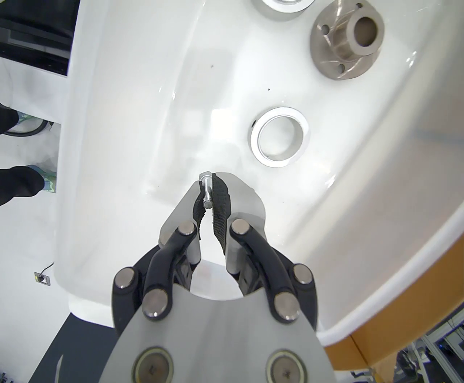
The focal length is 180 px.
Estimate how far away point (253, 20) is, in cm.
11.8
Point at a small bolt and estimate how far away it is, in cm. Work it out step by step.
Location: (205, 177)
Edges: (205, 172), (206, 209)
Apparent size = sqrt((206 - 205)**2 + (209 - 172)**2) = 37 px
Physical size ~ 2.8 cm
Distance = focal length * physical size / apparent size = 180 * 2.8 / 37 = 13.6 cm
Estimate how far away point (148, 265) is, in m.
0.078
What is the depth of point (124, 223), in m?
0.193
